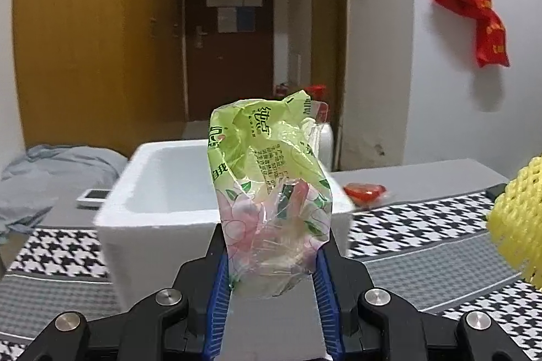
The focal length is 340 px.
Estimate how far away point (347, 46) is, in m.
2.166
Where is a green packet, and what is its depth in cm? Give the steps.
Pixel: (269, 190)
Opposite edges: (218, 204), (329, 186)
Span in pixels = sqrt((329 - 218)^2 + (204 - 186)^2) = 112 px
Actual span: about 3.8 cm
Depth = focal length * actual span / span in pixels = 340 * 3.8 / 112 = 11.5 cm
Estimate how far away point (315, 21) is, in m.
2.826
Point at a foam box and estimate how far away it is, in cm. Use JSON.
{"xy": [170, 196], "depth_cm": 35.2}
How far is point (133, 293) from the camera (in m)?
0.208
